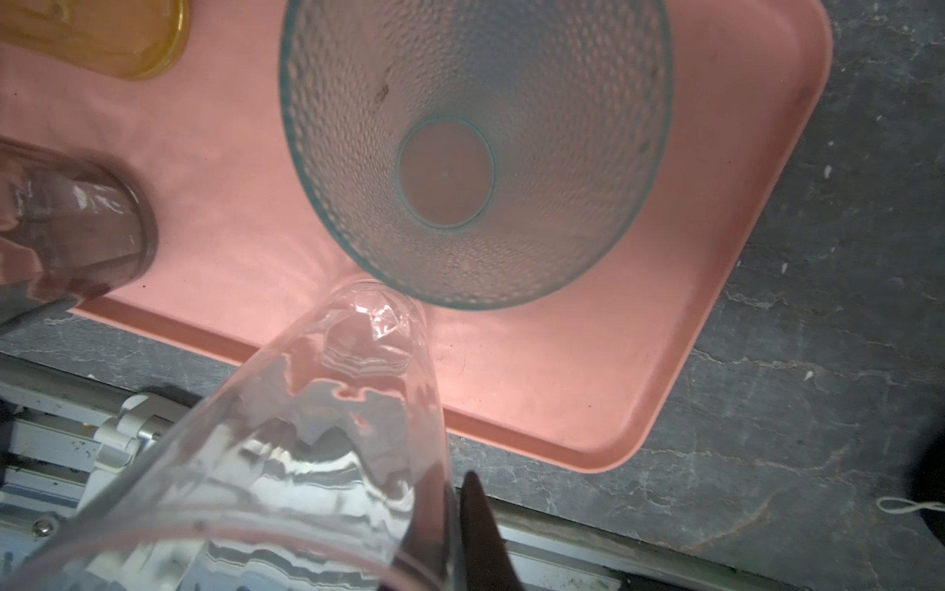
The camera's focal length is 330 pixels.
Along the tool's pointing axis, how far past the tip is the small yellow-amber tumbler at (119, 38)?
Along the gripper's pointing direction, the small yellow-amber tumbler at (119, 38) lies ahead of the fingertips by 12.2 centimeters.
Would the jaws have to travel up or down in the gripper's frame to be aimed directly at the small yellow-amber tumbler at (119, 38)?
In the gripper frame, the vertical direction toward the small yellow-amber tumbler at (119, 38) is up.
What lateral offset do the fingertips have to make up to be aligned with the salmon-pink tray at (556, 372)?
Lining my fingers up with the salmon-pink tray at (556, 372) takes a sideways move of 6.8 centimeters to the right.
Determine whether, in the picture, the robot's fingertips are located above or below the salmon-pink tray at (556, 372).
The robot's fingertips appear below the salmon-pink tray at (556, 372) in the picture.
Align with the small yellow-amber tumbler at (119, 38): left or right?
To center on the small yellow-amber tumbler at (119, 38), the arm must translate left.
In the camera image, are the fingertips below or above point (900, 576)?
The fingertips appear above point (900, 576) in the camera image.
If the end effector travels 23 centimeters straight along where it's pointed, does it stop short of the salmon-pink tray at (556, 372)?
No.
